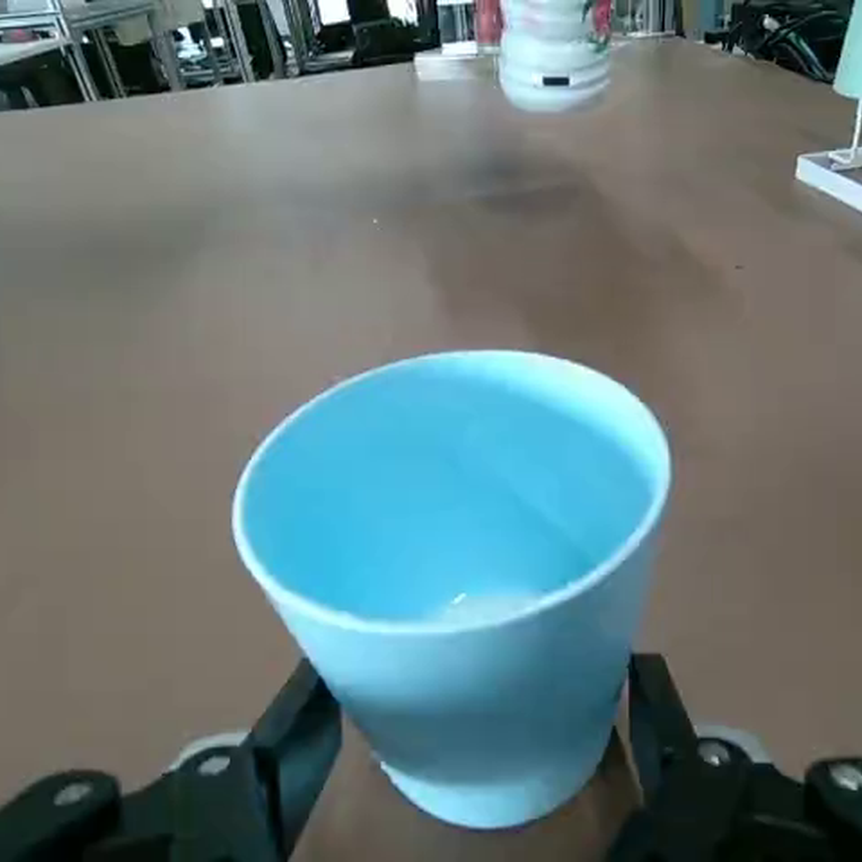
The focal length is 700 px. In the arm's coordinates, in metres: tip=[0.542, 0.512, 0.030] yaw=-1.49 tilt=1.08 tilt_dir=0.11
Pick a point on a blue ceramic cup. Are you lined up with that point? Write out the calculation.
Blue ceramic cup: pixel (446, 521)
Spot straight below the gripper: (499, 740)
Offset right in the picture ≈ -0.008 m
Offset up in the picture ≈ 0.025 m
Picture right, in the arm's axes = (cos(yaw), sin(yaw)) = (cos(-1.49), sin(-1.49)) = (0.081, -0.997)
Picture up, in the arm's axes = (-sin(yaw), cos(yaw)) = (0.997, 0.081)
Move = offset right × picture right + offset up × picture up = -0.008 × (0.081, -0.997) + 0.025 × (0.997, 0.081) = (0.024, 0.010) m
Goal = tip + move = (0.542, 0.512) + (0.024, 0.010) = (0.566, 0.522) m
Length of the move = √(0.024² + 0.010²) = 0.026 m
Lined up (within 0.02 m)? 0.026 ≥ 0.02, so no
